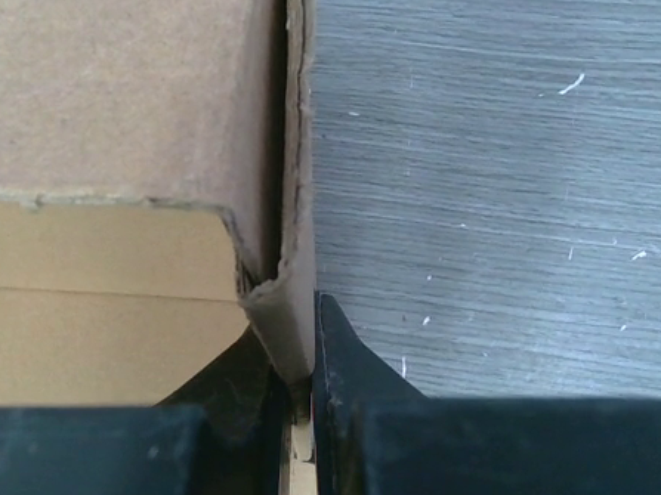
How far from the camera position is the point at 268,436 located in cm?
8.3

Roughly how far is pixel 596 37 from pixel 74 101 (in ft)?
0.74

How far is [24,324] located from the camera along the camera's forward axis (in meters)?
0.24

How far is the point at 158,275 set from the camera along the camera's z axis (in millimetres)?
217

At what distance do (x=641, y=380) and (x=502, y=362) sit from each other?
53 mm

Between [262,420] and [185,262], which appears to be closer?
[262,420]

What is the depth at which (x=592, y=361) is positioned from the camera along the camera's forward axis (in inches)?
9.16

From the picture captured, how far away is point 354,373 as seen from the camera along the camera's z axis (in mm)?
91

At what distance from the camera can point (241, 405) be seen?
7.7cm

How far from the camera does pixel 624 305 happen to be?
232 millimetres

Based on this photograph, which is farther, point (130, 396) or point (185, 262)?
point (130, 396)

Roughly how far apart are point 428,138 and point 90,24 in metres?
0.18

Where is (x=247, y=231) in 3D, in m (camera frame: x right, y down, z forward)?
(-0.010, -0.002, 0.072)

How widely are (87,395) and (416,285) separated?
140mm

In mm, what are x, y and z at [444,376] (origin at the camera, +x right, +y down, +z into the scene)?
(46, 52, 238)

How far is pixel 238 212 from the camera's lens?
0.222 ft

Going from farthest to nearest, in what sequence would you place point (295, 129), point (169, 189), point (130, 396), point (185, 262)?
1. point (130, 396)
2. point (185, 262)
3. point (295, 129)
4. point (169, 189)

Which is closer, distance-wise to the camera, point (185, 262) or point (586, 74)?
point (185, 262)

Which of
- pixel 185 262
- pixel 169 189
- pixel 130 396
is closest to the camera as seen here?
pixel 169 189

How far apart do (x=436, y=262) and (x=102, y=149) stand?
0.19 m

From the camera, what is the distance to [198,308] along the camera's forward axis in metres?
0.24

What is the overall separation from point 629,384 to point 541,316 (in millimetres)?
42

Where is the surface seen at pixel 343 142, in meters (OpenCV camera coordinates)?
(0.005, -0.044, 0.245)
